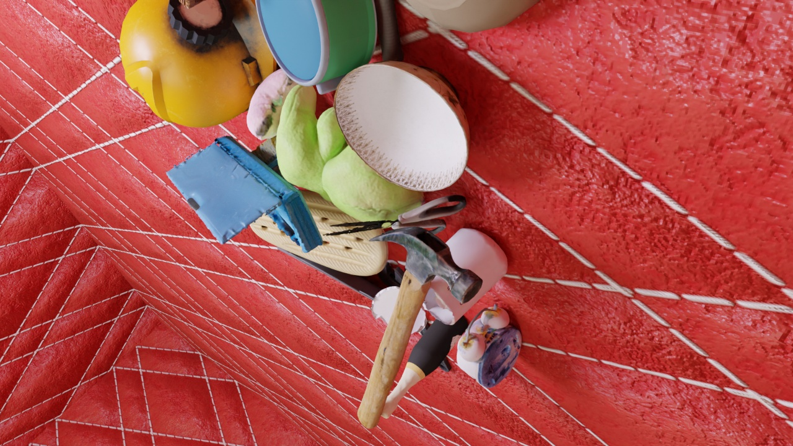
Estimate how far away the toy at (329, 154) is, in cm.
65.9
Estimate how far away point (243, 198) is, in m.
0.697
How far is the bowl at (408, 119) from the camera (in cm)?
54.9
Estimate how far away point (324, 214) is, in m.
0.794
